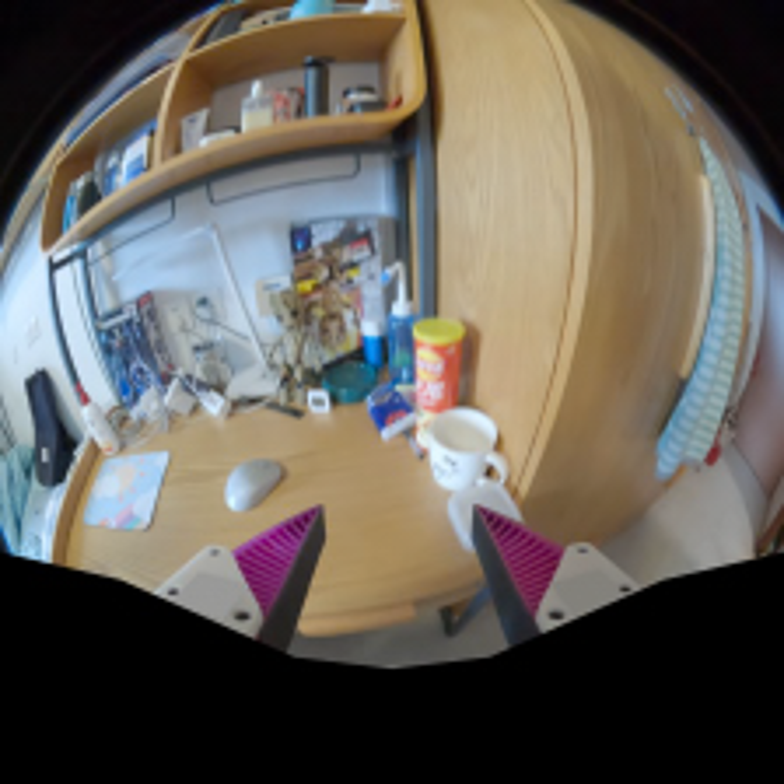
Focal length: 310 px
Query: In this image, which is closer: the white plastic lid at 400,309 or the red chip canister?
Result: red chip canister
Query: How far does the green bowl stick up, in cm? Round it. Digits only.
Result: 3
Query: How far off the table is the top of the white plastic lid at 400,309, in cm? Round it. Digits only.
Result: 19
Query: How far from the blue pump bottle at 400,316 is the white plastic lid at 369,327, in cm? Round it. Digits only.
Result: 10
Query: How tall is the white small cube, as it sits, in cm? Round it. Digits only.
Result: 4
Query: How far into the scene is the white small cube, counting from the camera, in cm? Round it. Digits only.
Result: 61
